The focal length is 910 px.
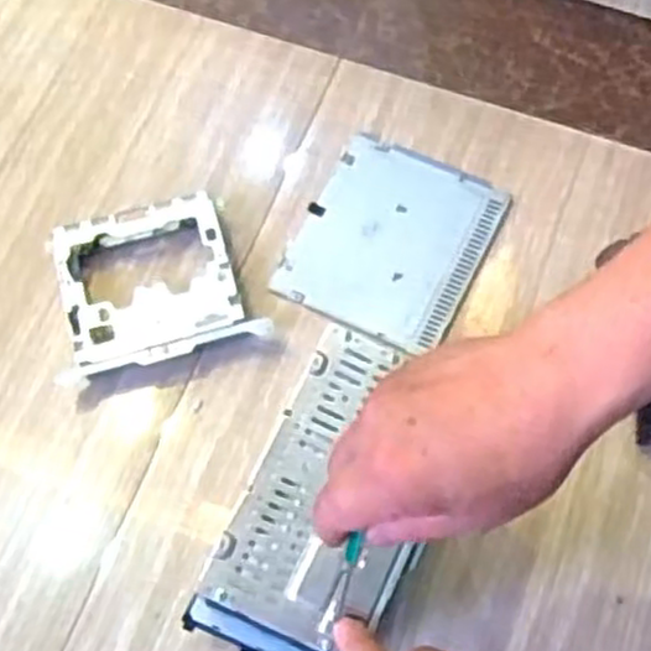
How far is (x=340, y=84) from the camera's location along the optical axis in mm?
879

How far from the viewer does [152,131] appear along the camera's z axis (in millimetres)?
875

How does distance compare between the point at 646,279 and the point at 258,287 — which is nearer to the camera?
the point at 646,279

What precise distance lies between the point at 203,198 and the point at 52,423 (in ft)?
0.746

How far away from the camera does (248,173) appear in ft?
2.790

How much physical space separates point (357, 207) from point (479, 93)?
17.5 cm

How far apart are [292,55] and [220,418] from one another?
369mm

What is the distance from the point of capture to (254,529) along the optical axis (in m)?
0.517

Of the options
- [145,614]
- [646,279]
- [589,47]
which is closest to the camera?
[646,279]

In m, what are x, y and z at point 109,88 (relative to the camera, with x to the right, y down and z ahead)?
(-0.203, -0.223, 0.896)

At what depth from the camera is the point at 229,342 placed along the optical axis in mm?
773

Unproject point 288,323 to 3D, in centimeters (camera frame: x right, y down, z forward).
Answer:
(-3.1, -0.1, 78.6)

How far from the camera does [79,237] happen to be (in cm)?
79.6

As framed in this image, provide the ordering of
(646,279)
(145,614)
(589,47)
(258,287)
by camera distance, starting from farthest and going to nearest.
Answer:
(589,47) → (258,287) → (145,614) → (646,279)

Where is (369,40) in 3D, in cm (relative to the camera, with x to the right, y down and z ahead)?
(4.4, -27.7, 90.6)

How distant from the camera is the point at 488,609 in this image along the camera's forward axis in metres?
0.676

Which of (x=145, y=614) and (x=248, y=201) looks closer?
(x=145, y=614)

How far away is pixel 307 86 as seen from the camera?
0.882 metres

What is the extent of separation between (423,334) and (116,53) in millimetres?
415

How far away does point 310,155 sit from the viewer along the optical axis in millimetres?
853

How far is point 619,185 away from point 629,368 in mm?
546

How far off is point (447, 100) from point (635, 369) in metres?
0.594

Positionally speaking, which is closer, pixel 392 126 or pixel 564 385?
pixel 564 385
